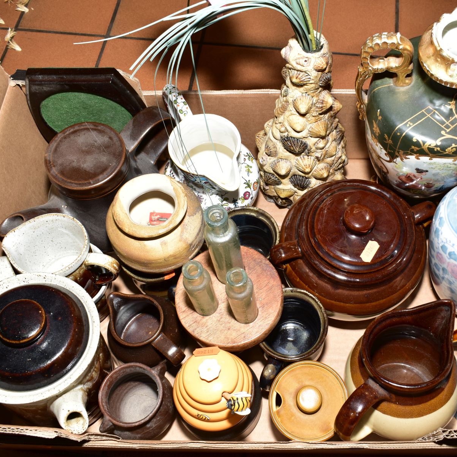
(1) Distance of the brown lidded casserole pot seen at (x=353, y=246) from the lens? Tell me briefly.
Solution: 720 millimeters, roughly.
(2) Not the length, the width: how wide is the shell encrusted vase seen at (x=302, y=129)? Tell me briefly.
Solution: About 99 millimeters across.
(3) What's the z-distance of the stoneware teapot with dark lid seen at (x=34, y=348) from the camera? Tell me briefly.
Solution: Around 649 millimeters.
